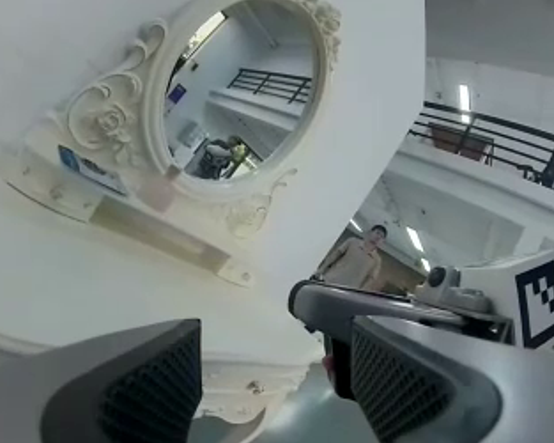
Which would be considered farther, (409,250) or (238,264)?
(409,250)

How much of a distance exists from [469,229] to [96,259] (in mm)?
4170

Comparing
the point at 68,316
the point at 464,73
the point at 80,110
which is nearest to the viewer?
the point at 68,316

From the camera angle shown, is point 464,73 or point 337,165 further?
point 464,73

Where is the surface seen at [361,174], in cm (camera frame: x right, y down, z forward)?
(40.6, -22.0, 122.1)

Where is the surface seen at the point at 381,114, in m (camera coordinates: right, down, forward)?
(0.475, -0.478, 1.091)

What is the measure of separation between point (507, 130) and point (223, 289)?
389.5 cm

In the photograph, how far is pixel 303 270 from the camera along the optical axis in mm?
1285

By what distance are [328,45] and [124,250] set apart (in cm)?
79.3

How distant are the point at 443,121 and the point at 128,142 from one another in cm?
387.3

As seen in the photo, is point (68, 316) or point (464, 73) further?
point (464, 73)

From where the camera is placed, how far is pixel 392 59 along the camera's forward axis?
3.174 ft

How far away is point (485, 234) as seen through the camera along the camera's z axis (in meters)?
3.010

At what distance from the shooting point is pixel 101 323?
12.56 inches

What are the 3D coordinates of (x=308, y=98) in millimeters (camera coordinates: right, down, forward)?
(107, -413, 831)

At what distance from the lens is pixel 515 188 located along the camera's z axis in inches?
86.26

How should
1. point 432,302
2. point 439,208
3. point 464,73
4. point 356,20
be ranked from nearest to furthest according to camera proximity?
point 432,302 → point 356,20 → point 439,208 → point 464,73

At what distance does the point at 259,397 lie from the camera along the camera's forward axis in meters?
0.615

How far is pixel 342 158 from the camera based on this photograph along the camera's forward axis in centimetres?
104.7

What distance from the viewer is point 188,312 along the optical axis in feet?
1.666

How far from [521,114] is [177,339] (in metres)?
5.900

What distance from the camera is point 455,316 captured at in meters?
0.140

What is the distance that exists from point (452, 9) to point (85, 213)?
207.45 inches
